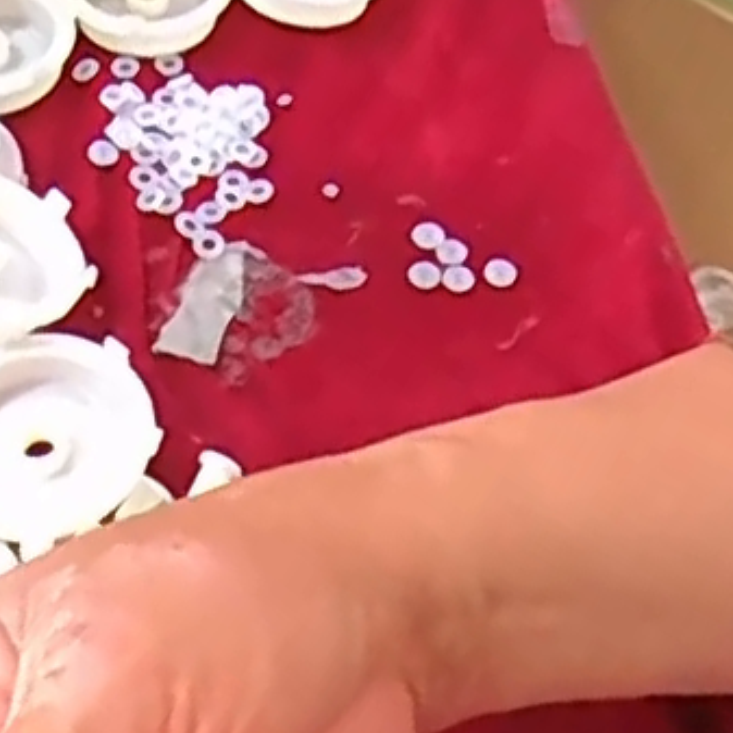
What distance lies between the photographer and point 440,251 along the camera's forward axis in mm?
371

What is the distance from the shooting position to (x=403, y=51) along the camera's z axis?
1.396 feet

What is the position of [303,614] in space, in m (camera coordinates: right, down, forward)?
(-0.010, 0.039, 0.195)

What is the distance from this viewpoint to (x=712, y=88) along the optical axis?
89.5 cm

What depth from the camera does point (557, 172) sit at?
1.302 ft

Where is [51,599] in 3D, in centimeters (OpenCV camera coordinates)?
(-5.0, 3.7, 19.2)

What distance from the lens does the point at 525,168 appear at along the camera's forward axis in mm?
396

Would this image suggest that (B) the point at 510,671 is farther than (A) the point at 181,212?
No

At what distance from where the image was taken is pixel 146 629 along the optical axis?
183mm

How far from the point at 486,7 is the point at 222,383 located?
184 mm

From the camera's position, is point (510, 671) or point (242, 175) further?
point (242, 175)

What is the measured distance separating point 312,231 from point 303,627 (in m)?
0.199

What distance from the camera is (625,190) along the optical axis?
395 mm

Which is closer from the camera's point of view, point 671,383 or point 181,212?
point 671,383

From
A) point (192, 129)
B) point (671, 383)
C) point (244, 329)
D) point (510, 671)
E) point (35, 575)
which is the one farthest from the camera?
point (192, 129)

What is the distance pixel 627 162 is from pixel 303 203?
0.349 feet

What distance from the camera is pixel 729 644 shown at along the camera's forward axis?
0.262 meters

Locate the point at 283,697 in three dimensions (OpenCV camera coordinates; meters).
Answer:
(-0.013, 0.050, 0.190)

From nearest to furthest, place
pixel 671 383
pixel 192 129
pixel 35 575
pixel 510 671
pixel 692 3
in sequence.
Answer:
1. pixel 35 575
2. pixel 510 671
3. pixel 671 383
4. pixel 192 129
5. pixel 692 3

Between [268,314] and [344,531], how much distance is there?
149 mm

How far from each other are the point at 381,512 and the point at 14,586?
0.213 ft

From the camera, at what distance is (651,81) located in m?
0.903
